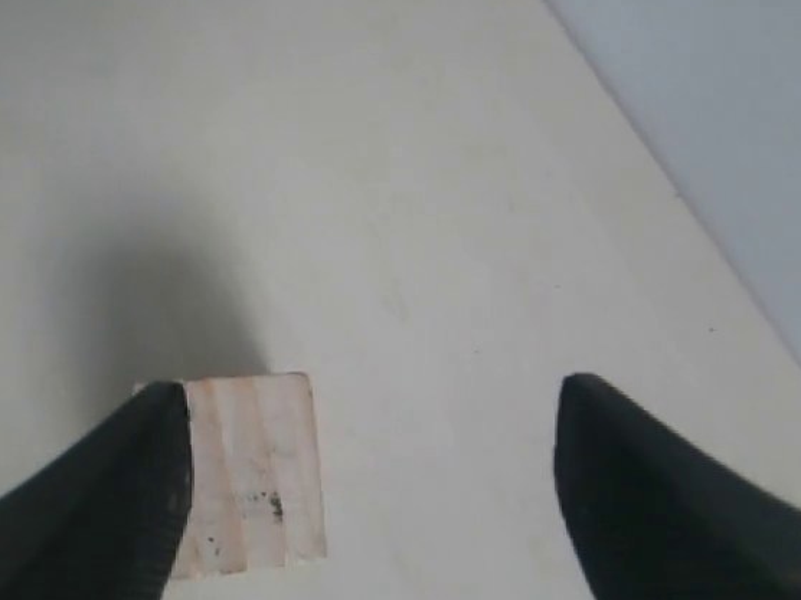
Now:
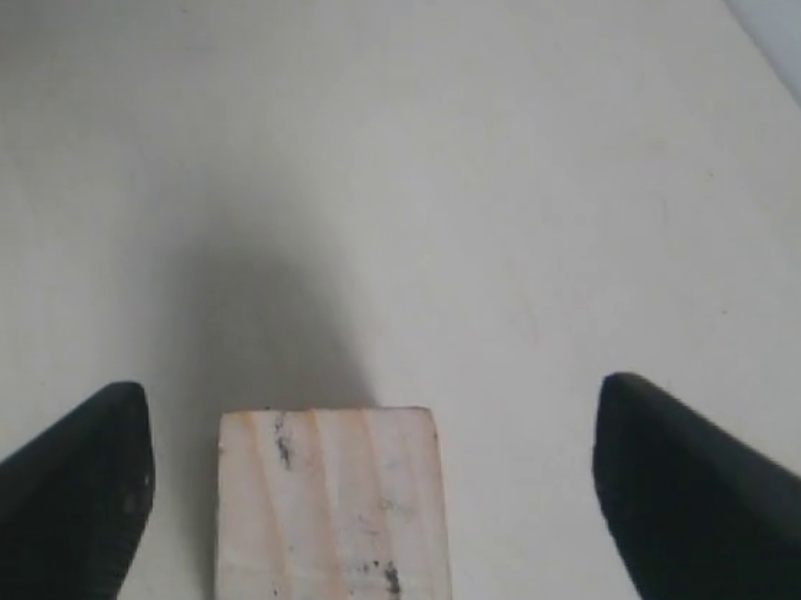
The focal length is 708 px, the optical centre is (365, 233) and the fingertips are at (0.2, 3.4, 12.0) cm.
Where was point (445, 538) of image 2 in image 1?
[318, 472]
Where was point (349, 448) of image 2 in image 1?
[240, 407]
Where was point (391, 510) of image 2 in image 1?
[275, 453]
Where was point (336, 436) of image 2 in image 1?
[229, 399]
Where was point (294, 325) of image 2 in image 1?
[195, 310]
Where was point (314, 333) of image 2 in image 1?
[214, 315]
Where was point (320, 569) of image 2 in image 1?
[218, 499]
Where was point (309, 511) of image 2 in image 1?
[208, 457]
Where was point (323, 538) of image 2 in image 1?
[220, 477]
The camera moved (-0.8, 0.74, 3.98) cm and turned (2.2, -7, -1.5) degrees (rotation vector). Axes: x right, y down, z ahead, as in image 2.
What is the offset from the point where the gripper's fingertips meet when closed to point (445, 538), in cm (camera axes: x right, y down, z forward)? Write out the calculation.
In image 1: (318, 472)
Lens distortion: small
With the camera's turn undone = (318, 472) rotated by (-2.2, 7, 1.5) degrees = (398, 502)
Shift in x = 398 − 445 = -47 px
Pixels from centre = 398 − 365 = 33 px
Depth = (focal length × move right − pixels from centre × move ahead) ÷ shift = (708 × (-0.8) − 33 × 3.98) ÷ (-47) = (-566.4 − 131.34) ÷ (-47) = -697.74 ÷ (-47) = 14.8 cm
Right of the camera = (x − centre x) × depth ÷ focal length = (445 − 365) × 14.8 ÷ 708 = 1.7 cm
Down from the camera = (y − centre y) × depth ÷ focal length = (538 − 233) × 14.8 ÷ 708 = 6.4 cm
From the fingertips = (right, down, depth) − fingertips = (1.7, 6.4, 14.8) − (0.2, 3.4, 12.0) = (1.5, 3.0, 2.8) cm
Is that point where the fingertips would close? no
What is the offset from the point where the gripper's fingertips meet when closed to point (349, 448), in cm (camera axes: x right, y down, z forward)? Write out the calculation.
In image 1: (240, 407)
Lens distortion: small
With the camera's turn undone = (240, 407) rotated by (-2.2, 7, 1.5) degrees = (322, 431)
Shift in x = 322 − 349 = -27 px
Pixels from centre = 322 − 365 = -43 px
Depth = (focal length × move right − pixels from centre × move ahead) ÷ shift = (708 × (-0.8) − (-43) × 3.98) ÷ (-27) = (-566.4 − (-171.14)) ÷ (-27) = -395.26 ÷ (-27) = 14.6 cm
Right of the camera = (x − centre x) × depth ÷ focal length = (349 − 365) × 14.6 ÷ 708 = -0.3 cm
Down from the camera = (y − centre y) × depth ÷ focal length = (448 − 233) × 14.6 ÷ 708 = 4.4 cm
From the fingertips = (right, down, depth) − fingertips = (-0.3, 4.4, 14.6) − (0.2, 3.4, 12.0) = (-0.5, 1.0, 2.6) cm
Is that point where the fingertips would close? no
